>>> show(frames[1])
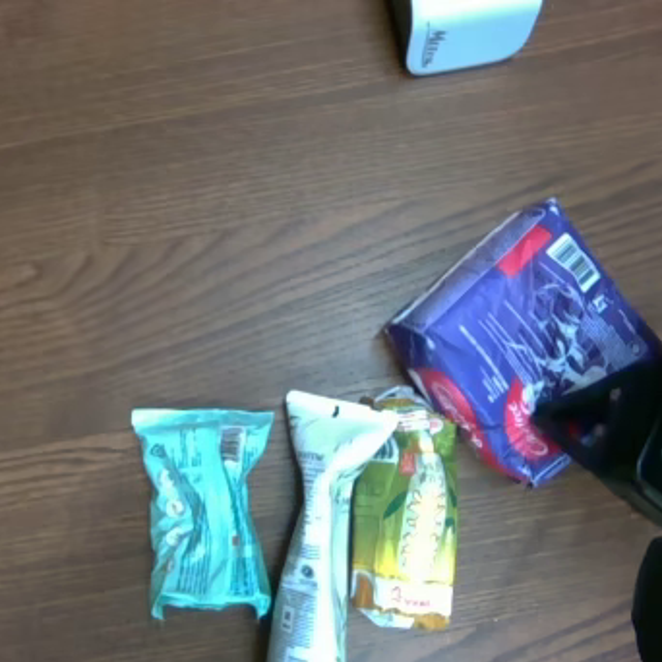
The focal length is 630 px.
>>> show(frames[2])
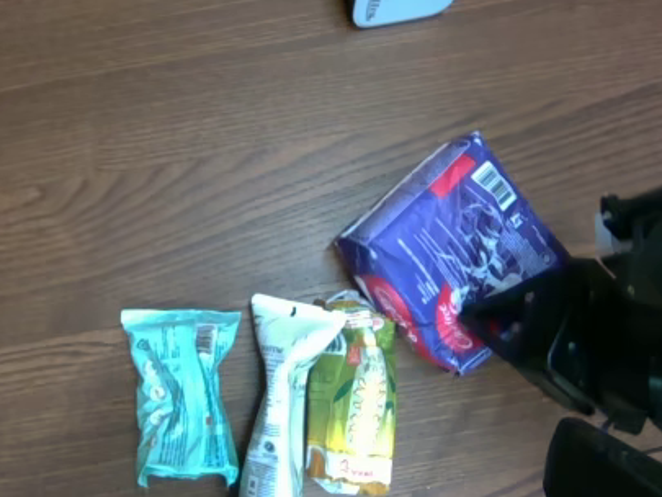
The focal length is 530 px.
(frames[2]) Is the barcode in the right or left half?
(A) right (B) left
(A)
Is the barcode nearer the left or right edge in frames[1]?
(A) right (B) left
(A)
